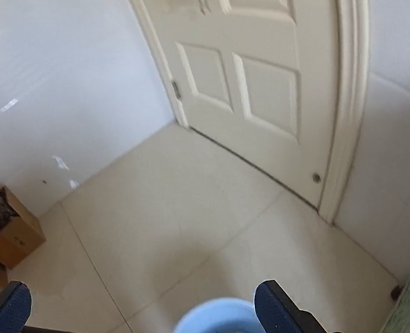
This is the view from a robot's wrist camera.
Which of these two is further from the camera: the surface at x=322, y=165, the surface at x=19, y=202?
surface at x=19, y=202
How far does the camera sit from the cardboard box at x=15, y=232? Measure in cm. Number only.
93.8
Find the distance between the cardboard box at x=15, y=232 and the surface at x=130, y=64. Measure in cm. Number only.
95.5
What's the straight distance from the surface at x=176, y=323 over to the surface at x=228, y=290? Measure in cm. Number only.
20.5
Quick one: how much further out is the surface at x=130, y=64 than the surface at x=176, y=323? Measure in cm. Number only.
43.4
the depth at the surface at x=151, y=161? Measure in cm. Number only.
135.0
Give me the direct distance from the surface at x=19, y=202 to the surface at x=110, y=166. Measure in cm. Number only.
52.6
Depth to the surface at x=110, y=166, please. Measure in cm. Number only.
139.5
